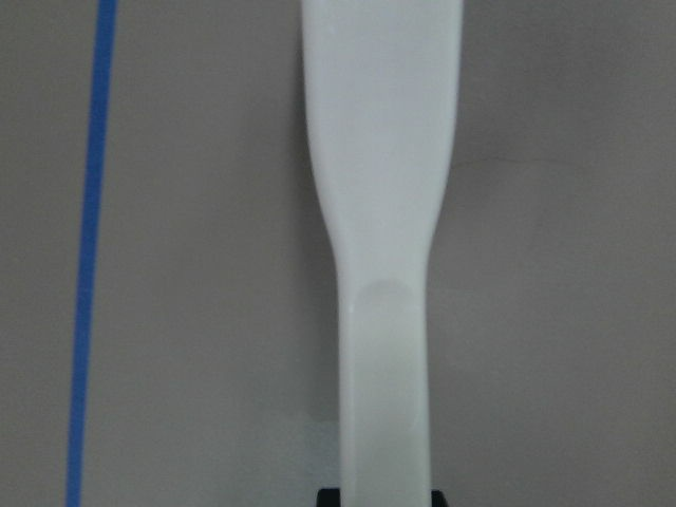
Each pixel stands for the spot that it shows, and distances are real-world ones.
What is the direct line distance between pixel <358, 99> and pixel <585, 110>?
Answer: 0.123 meters
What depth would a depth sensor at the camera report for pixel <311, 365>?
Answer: 0.277 meters
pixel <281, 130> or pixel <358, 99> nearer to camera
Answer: pixel <358, 99>
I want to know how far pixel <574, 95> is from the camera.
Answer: 0.231 meters
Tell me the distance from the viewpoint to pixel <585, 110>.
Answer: 0.232 meters
